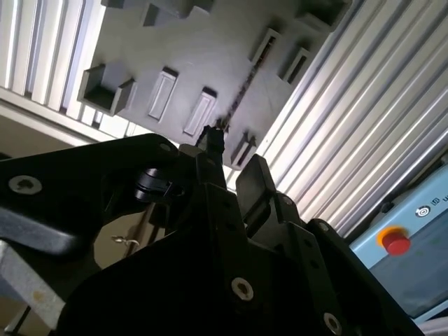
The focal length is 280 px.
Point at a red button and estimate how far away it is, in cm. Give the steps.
Pixel: (395, 243)
Opposite edges: (387, 234), (404, 252)
Size in pixels = √((404 - 387)² + (252 - 234)²) = 25 px
Actual size ≈ 2.9 cm
Distance = focal length · actual size / size in pixels = 280 · 2.9 / 25 = 32.5 cm
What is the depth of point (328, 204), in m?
0.382
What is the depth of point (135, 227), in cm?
52.8
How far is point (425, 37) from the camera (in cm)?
28.0
